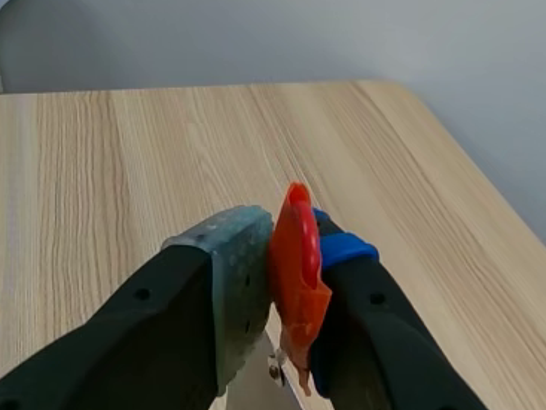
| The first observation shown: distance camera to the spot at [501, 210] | 61.6 centimetres |
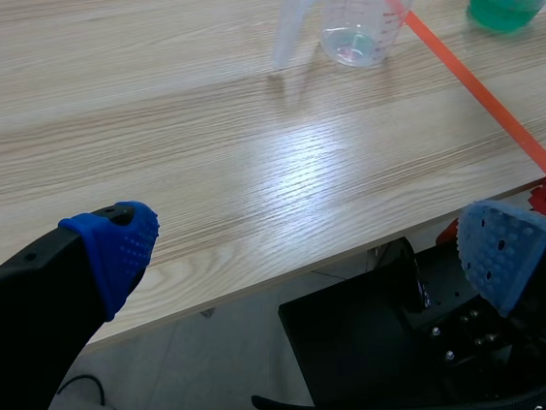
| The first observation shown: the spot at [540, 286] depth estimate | 53.2 centimetres |
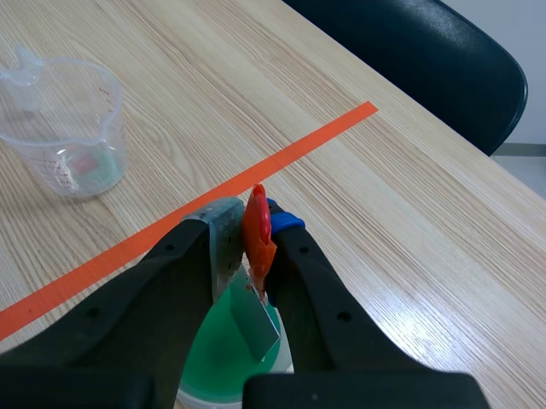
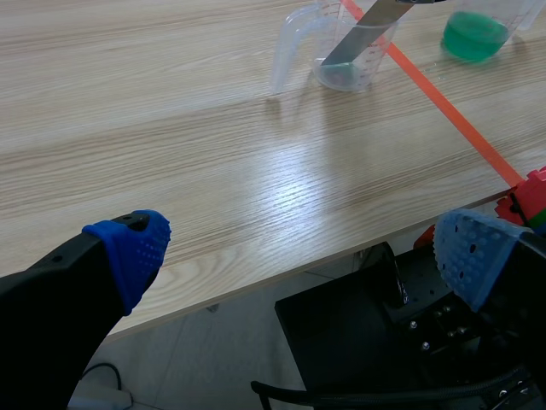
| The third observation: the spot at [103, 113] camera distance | 31.6 centimetres |
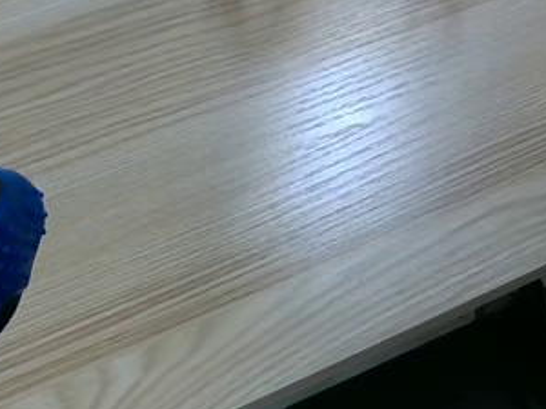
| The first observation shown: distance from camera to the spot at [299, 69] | 84.4 centimetres |
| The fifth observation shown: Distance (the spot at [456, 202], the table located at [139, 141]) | 13.4 centimetres |
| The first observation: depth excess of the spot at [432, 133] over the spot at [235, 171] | 9.8 centimetres |
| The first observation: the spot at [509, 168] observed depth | 81.0 centimetres |
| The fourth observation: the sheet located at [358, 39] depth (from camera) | 32.1 centimetres |
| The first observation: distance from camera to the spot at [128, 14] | 88.7 centimetres |
